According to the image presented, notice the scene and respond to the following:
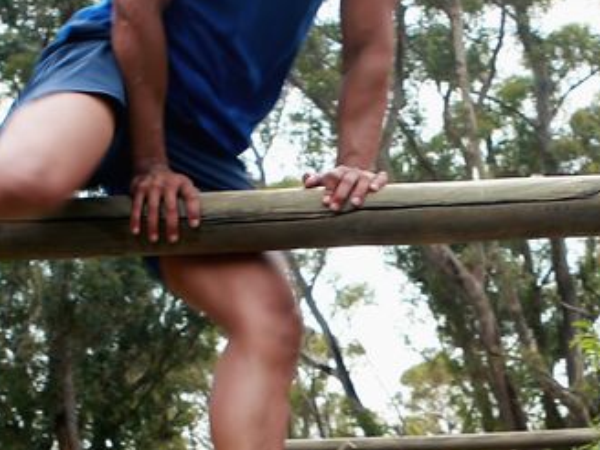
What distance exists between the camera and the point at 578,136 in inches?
883

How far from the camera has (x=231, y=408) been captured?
2881 mm

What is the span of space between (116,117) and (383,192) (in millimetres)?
487

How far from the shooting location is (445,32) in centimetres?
2223

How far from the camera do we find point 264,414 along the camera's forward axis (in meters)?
2.88

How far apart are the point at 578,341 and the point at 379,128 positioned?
6296 millimetres

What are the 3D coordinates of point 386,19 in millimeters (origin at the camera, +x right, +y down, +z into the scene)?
(164, -385, 3201)

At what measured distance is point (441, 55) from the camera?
22163 mm

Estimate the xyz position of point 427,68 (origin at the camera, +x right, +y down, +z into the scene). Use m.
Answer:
(1.67, -2.05, 22.30)

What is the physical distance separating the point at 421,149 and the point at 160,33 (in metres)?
19.7

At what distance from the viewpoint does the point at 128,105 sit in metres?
2.89

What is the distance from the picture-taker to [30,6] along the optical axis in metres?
21.8

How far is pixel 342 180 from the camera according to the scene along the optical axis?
272 centimetres

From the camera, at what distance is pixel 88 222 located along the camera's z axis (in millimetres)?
2792

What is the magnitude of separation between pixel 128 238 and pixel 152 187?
0.10 meters

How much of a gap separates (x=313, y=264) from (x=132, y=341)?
3.30 metres

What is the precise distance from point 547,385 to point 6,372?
22.5 feet

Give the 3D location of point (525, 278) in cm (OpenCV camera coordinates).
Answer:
(304, 72, 2269)
